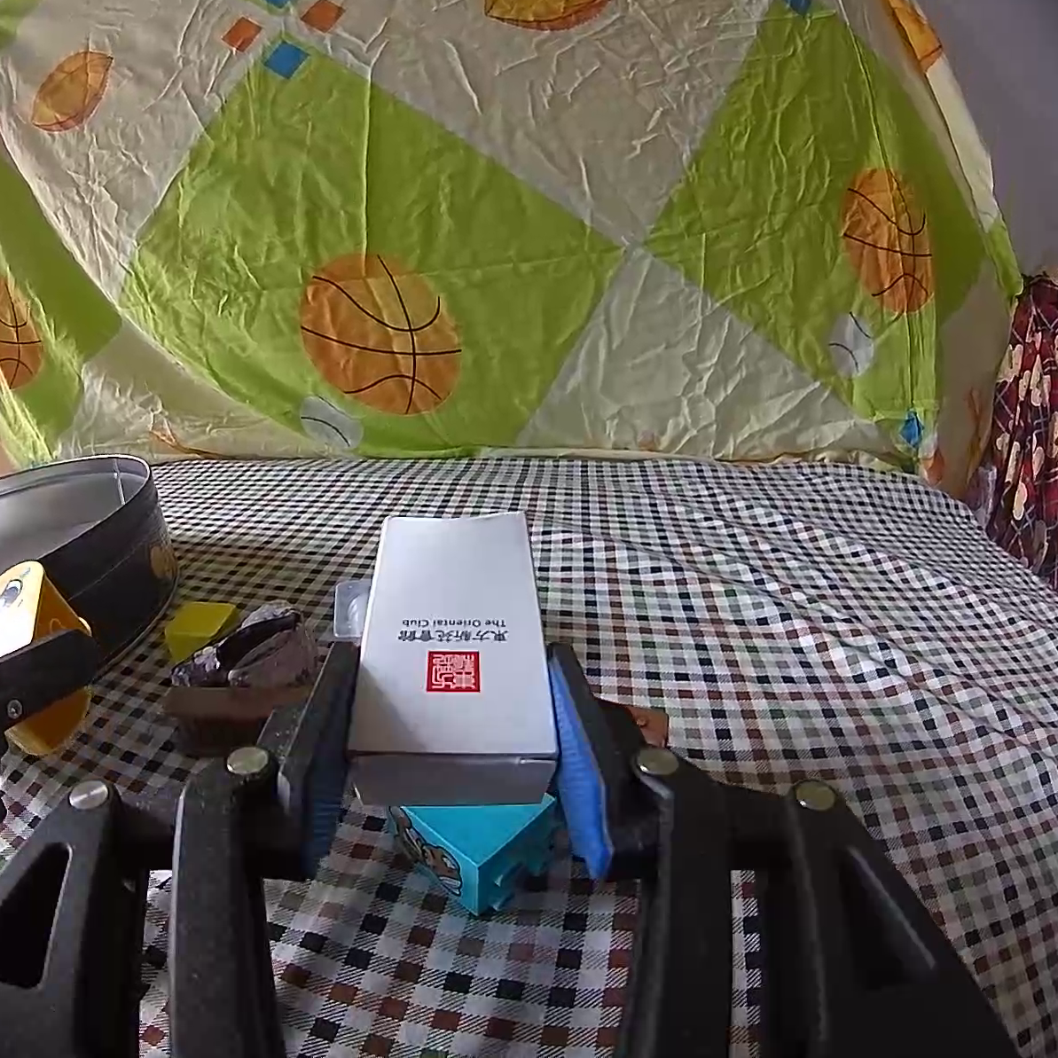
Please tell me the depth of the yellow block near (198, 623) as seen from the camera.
23.3 cm
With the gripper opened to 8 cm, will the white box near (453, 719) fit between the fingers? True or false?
True
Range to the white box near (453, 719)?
9.9 cm
